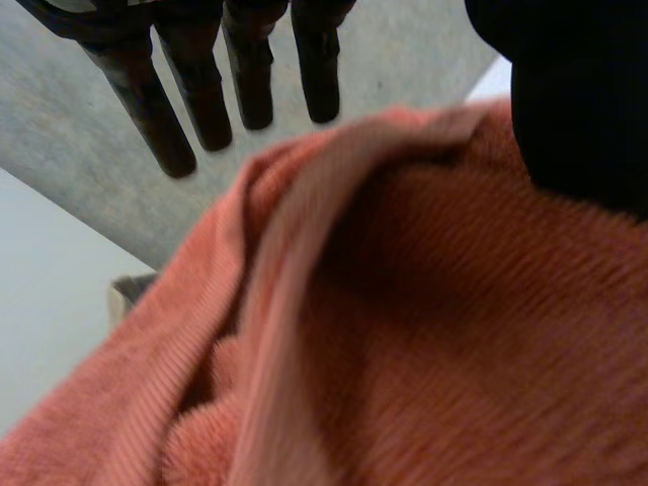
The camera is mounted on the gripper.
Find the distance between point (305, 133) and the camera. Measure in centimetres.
About 50.1cm
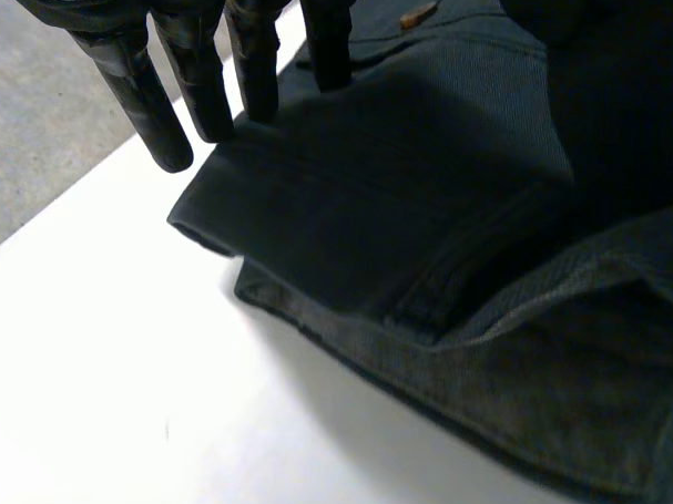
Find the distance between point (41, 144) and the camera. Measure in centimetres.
About 54.5cm
